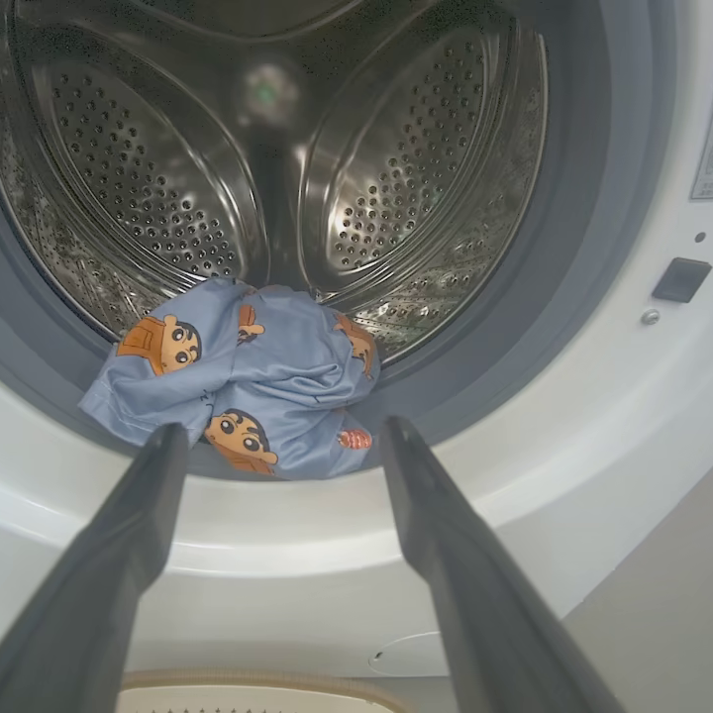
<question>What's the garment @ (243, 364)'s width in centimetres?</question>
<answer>13.8 centimeters.</answer>
